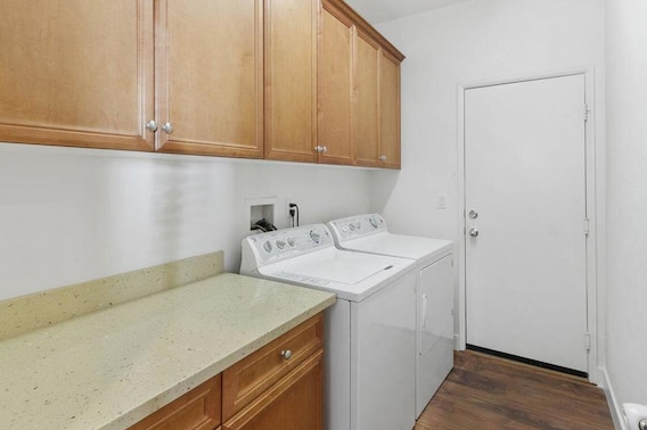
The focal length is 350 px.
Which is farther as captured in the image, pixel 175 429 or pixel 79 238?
pixel 79 238

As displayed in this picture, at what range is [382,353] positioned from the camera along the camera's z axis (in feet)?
4.87

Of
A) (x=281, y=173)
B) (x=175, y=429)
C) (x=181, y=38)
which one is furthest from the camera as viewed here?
(x=281, y=173)

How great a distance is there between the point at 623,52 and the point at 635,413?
62.5 inches

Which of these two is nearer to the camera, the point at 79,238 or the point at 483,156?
the point at 79,238

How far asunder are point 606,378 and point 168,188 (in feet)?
8.83

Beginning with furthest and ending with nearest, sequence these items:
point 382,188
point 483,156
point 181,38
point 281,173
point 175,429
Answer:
point 382,188 → point 483,156 → point 281,173 → point 181,38 → point 175,429

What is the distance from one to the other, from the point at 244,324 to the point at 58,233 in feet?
2.25

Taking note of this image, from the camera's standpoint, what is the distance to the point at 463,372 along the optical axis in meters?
2.41

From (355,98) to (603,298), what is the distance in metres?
2.01

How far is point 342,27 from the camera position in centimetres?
198

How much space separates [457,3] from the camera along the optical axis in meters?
2.60

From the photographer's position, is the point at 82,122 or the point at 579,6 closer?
the point at 82,122

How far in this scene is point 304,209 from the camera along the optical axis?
7.53ft

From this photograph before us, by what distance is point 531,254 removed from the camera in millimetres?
2431

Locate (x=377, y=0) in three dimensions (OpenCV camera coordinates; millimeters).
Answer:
(403, -1591, 2558)

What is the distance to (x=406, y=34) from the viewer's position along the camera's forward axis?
2829 mm

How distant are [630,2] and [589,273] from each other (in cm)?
159

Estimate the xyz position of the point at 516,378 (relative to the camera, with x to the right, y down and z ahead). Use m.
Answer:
(1.29, 1.09, 2.32)

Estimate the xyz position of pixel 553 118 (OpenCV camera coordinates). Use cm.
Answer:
(154, -65, 231)

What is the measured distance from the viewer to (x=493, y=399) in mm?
2095

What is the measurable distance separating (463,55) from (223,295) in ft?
7.99

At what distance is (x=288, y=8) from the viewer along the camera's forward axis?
5.16 ft
